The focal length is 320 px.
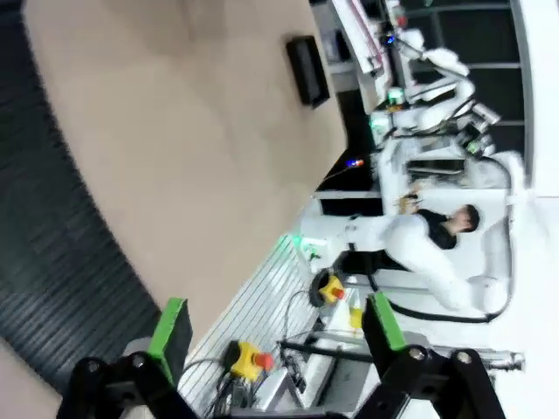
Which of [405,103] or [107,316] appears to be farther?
[405,103]

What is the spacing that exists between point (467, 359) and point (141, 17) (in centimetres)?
48.9

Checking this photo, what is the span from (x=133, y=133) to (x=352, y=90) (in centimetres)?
264.4

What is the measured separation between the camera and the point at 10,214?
0.218 m

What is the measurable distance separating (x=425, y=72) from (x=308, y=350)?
4.239 metres

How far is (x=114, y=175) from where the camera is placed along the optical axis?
0.343 m

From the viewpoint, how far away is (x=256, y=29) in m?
0.581

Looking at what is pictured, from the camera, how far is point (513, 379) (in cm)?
187.6

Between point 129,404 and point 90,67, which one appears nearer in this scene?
point 129,404

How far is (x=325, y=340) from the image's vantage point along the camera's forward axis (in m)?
1.152

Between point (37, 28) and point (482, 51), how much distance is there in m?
4.560

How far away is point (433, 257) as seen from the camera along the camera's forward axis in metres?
0.846

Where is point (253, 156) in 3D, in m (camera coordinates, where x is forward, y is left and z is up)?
(0.583, 0.048, 0.107)

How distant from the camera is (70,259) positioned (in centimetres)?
27.3

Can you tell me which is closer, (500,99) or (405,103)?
(405,103)

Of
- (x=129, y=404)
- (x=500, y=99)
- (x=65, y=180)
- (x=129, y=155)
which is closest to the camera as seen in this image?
(x=129, y=404)

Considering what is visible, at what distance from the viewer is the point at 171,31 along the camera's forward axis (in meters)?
0.399

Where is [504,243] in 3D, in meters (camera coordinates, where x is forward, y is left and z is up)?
(0.805, -0.698, -0.092)

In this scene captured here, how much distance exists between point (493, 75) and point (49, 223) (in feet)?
15.317

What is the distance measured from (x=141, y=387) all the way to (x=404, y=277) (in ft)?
9.681

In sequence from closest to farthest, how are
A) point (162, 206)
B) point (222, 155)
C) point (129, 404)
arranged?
point (129, 404) → point (162, 206) → point (222, 155)

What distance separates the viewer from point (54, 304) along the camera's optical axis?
254 millimetres

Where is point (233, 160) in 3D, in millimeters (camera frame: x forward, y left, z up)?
(534, 78, 93)
